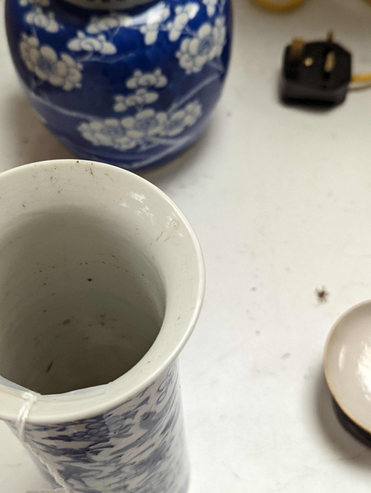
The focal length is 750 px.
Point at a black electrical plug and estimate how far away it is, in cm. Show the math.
Pixel: (315, 72)
Edge pixels: (282, 78), (350, 66)
Span in the image = √((350 - 282)² + (78 - 66)²) = 69 px
Actual span ≈ 4.9 cm
Depth = focal length × actual span / span in the image = 750 × 4.9 / 69 = 53.3 cm
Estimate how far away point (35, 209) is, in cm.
33.9
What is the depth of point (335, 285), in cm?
46.8
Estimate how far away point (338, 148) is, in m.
0.522
